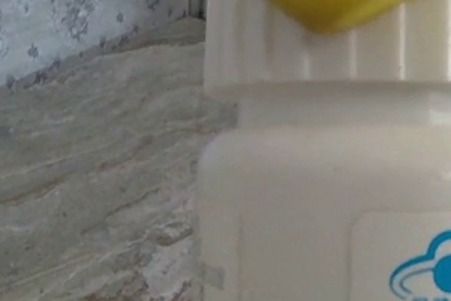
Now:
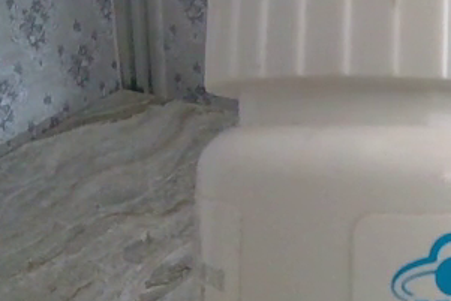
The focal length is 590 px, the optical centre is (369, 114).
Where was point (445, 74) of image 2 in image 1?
moved
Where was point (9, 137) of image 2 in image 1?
[82, 48]
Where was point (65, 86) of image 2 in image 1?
[136, 6]
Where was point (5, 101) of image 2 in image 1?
[82, 12]
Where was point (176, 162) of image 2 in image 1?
hidden
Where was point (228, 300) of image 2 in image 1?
on the gripper
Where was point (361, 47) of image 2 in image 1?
moved
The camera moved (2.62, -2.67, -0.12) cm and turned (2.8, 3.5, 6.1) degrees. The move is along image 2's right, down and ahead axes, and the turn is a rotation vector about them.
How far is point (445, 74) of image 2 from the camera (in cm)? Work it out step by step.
Same point in image 1: it moved, so can't triangulate
Depth ~ 5.1 cm
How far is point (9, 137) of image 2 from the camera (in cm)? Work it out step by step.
Same point in image 1: (82, 48)
Lens distortion: too large to triangulate
Depth ~ 57.6 cm
